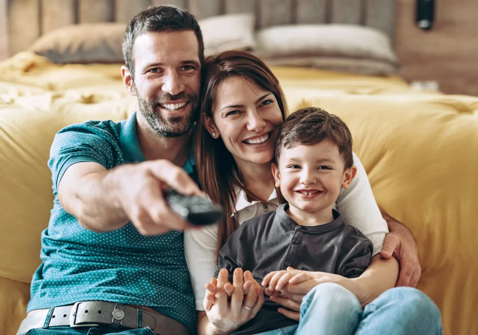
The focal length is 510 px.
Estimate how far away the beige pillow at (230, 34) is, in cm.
298.6
